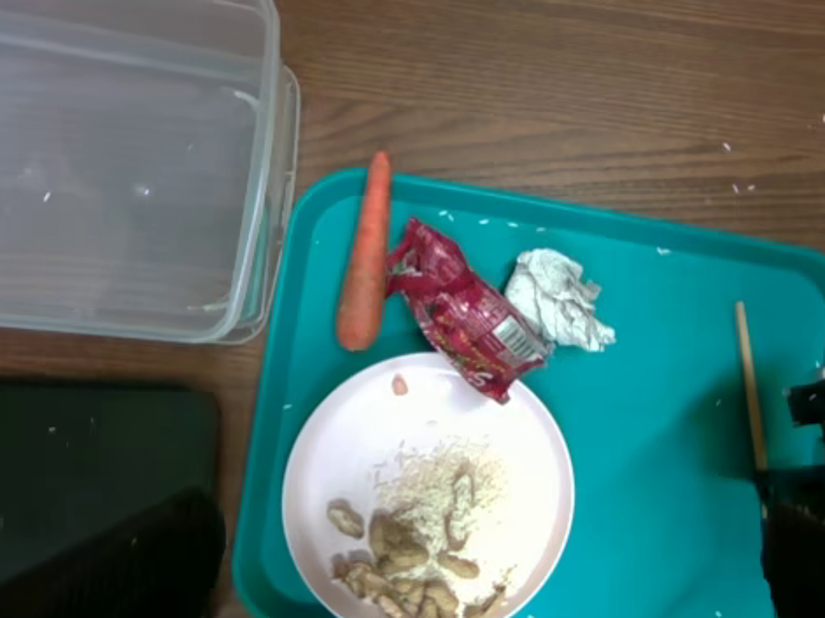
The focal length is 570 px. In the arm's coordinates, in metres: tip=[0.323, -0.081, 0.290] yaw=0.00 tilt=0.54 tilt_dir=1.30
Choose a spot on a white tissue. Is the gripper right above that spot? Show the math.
White tissue: at (550, 296)
Spot straight below the gripper: (423, 394)
Offset right in the picture ≈ 0.078 m
Offset up in the picture ≈ 0.065 m
Picture right, in the arm's axes = (cos(yaw), sin(yaw)) = (cos(0.00), sin(0.00)) = (1.000, 0.000)
Picture up, in the arm's axes = (-sin(yaw), cos(yaw)) = (0.000, 1.000)
Move = offset right * picture right + offset up * picture up = 0.078 * (1.000, 0.000) + 0.065 * (0.000, 1.000) = (0.078, 0.065) m
Goal = tip + move = (0.323, -0.081) + (0.078, 0.065) = (0.401, -0.016) m
Distance to move = sqrt(0.078^2 + 0.065^2) = 0.102 m
Lined up (within 0.02 m)? 0.102 >= 0.02, so no
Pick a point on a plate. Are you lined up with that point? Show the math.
Plate: at (375, 429)
Spot straight below the gripper: (423, 394)
Offset right in the picture ≈ -0.031 m
Offset up in the picture ≈ -0.023 m
Picture right, in the arm's axes = (cos(yaw), sin(yaw)) = (cos(0.00), sin(0.00)) = (1.000, 0.000)
Picture up, in the arm's axes = (-sin(yaw), cos(yaw)) = (0.000, 1.000)
Move = offset right * picture right + offset up * picture up = -0.031 * (1.000, 0.000) + (-0.023) * (0.000, 1.000) = (-0.031, -0.023) m
Goal = tip + move = (0.323, -0.081) + (-0.031, -0.023) = (0.292, -0.104) m
Distance to move = sqrt((-0.031)^2 + (-0.023)^2) = 0.039 m
Lined up (within 0.02 m)? 0.039 >= 0.02, so no
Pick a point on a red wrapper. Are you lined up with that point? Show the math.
Red wrapper: at (477, 330)
Spot straight below the gripper: (423, 394)
Offset right in the picture ≈ 0.033 m
Offset up in the picture ≈ 0.043 m
Picture right, in the arm's axes = (cos(yaw), sin(yaw)) = (cos(0.00), sin(0.00)) = (1.000, 0.000)
Picture up, in the arm's axes = (-sin(yaw), cos(yaw)) = (0.000, 1.000)
Move = offset right * picture right + offset up * picture up = 0.033 * (1.000, 0.000) + 0.043 * (0.000, 1.000) = (0.033, 0.043) m
Goal = tip + move = (0.323, -0.081) + (0.033, 0.043) = (0.356, -0.038) m
Distance to move = sqrt(0.033^2 + 0.043^2) = 0.054 m
Lined up (within 0.02 m)? 0.054 >= 0.02, so no
